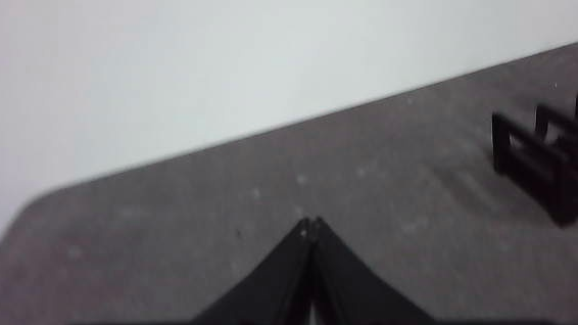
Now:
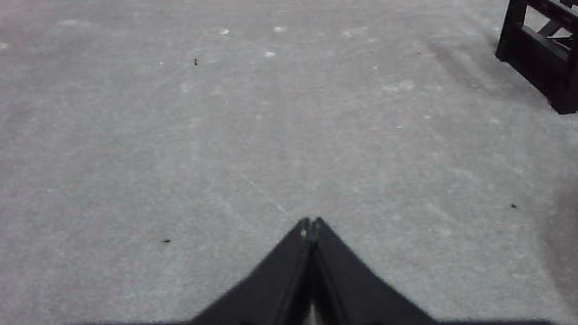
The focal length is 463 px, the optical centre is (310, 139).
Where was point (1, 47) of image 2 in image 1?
[77, 254]
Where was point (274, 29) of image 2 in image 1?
[297, 180]
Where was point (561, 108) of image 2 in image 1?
[560, 222]
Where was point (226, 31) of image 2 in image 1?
[257, 192]
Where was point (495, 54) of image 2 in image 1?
[494, 168]
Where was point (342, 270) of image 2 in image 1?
on the gripper
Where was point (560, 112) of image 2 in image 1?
[560, 226]
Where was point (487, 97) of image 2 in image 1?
[494, 221]
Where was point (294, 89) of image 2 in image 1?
hidden
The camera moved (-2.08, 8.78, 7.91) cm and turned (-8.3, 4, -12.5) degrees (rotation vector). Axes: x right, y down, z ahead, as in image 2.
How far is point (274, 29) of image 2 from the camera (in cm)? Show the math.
Match in image 1: (297, 180)
Lens distortion: small
Without the rotation = (297, 180) rotated by (8.3, -4, 12.5) degrees = (263, 106)
Parallax in y = 106 - 29 = 77 px
Pixels from centre = 106 - 139 = -33 px
Depth = (focal length × move down - pixels from centre × move ahead) / parallax = (463 × 8.78 - (-33) × 7.91) / 77 = (4065.14 - (-261.03)) / 77 = 4326.17 / 77 = 56.2 cm
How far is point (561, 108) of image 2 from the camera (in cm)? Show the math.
Match in image 1: (560, 222)
Lens distortion: small
Without the rotation = (560, 222) rotated by (8.3, -4, 12.5) degrees = (500, 199)
Parallax in y = 199 - 108 = 91 px
Pixels from centre = 199 - 139 = 60 px
Depth = (focal length × move down - pixels from centre × move ahead) / parallax = (463 × 8.78 - 60 × 7.91) / 91 = (4065.14 - 474.6) / 91 = 3590.54 / 91 = 39.5 cm
